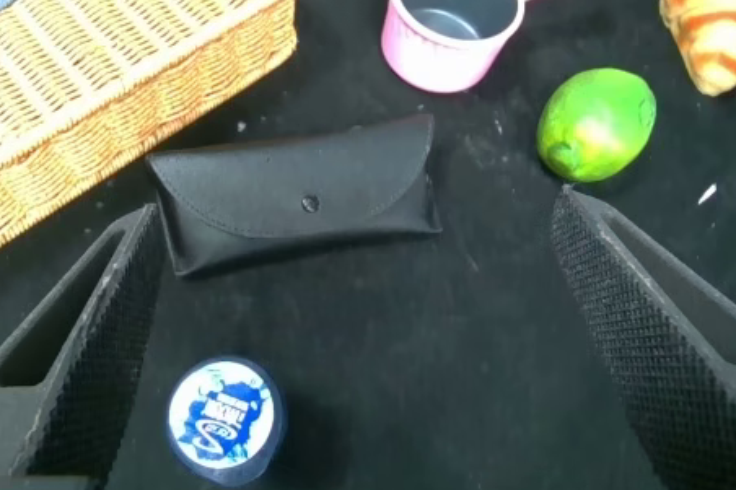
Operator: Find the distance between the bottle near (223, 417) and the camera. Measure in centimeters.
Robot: 21 centimeters
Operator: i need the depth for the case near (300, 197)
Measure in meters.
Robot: 0.30 meters
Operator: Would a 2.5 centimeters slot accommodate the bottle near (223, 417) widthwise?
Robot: no
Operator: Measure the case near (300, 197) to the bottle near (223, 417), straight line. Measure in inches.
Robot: 5 inches
